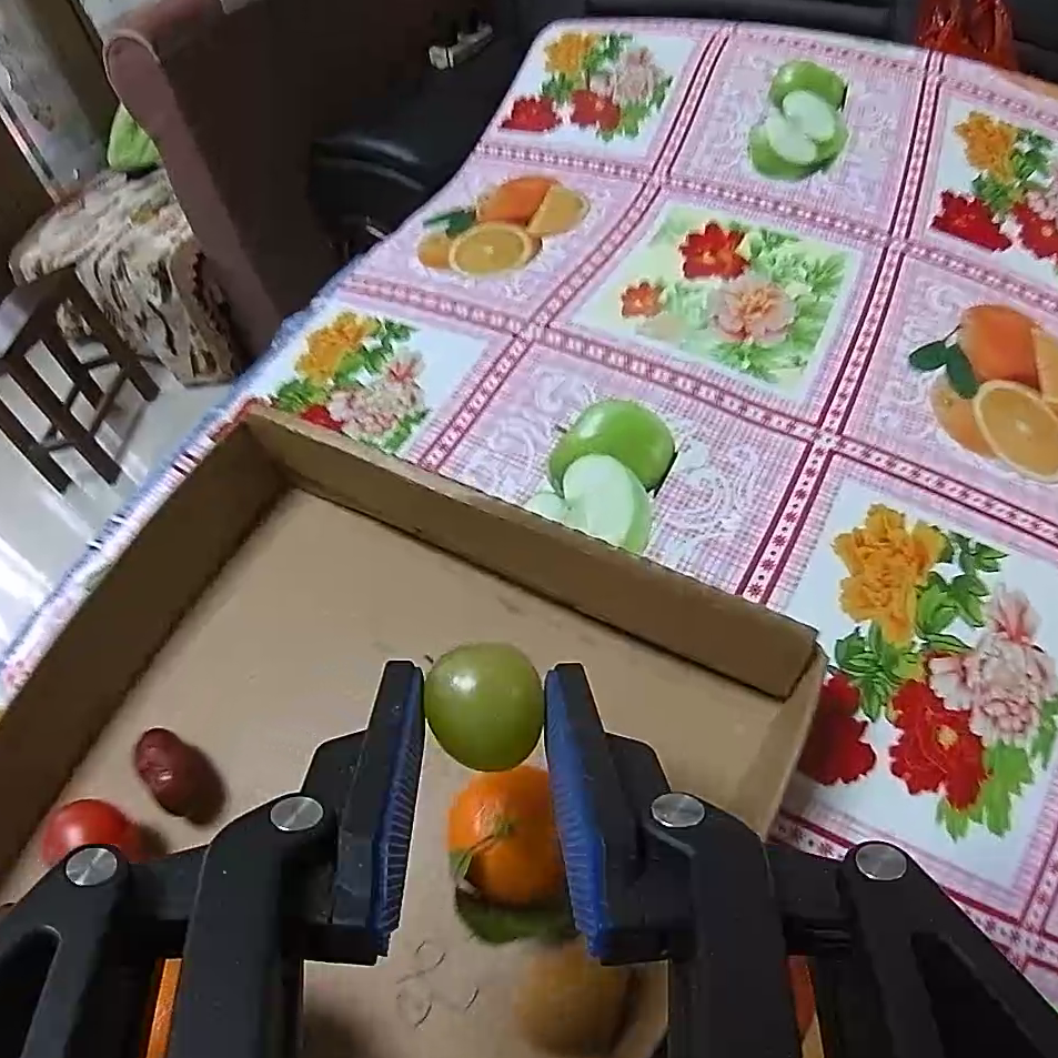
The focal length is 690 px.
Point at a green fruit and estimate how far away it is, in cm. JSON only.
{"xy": [482, 703], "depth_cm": 11.4}
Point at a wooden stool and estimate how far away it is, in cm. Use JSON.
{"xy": [9, 333], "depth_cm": 130.3}
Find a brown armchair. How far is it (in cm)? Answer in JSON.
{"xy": [279, 32], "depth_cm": 97.4}
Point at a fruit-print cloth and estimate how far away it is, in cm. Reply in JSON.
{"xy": [794, 274], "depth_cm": 25.6}
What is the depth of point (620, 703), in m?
0.180
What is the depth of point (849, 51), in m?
0.270
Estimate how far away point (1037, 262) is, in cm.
21.4
